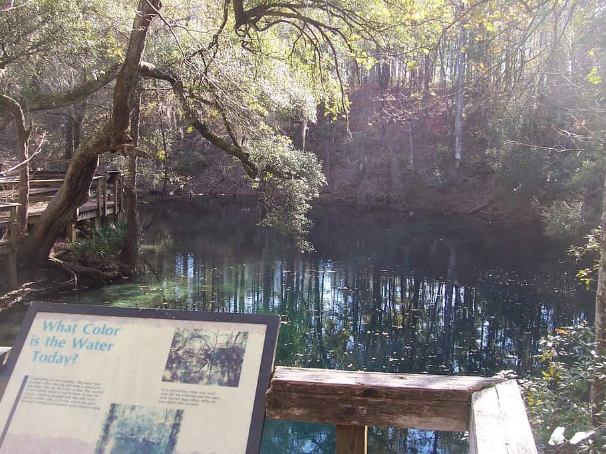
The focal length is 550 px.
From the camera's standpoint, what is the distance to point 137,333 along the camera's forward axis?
1.95 metres

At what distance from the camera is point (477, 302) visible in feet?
44.3

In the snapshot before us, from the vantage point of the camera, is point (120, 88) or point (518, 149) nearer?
point (120, 88)

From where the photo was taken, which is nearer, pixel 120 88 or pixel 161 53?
pixel 120 88

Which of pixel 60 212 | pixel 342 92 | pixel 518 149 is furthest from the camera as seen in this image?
pixel 518 149

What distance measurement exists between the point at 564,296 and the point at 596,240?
8.03m

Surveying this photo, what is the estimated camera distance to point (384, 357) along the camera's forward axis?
32.6ft

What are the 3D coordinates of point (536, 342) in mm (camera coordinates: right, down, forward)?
(4454, 2208, 10517)

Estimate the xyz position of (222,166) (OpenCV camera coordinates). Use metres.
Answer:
(-4.48, -3.37, 30.88)

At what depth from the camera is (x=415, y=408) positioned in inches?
74.3

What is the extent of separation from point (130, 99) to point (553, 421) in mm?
8325

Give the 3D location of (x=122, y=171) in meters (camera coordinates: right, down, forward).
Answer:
(-6.23, -1.91, 19.22)

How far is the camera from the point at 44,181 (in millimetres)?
14405

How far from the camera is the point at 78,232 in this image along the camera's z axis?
15.9 metres

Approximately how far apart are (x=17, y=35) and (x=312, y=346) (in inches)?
312

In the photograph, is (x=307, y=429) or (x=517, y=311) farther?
(x=517, y=311)

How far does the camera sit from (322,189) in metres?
32.7

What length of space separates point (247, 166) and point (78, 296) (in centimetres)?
464

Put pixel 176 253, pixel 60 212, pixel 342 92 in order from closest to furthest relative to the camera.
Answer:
1. pixel 342 92
2. pixel 60 212
3. pixel 176 253

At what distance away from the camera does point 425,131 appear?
32.4 meters

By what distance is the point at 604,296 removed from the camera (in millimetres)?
5396

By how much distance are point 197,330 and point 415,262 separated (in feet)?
55.3

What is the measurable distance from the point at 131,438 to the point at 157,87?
13.4 meters
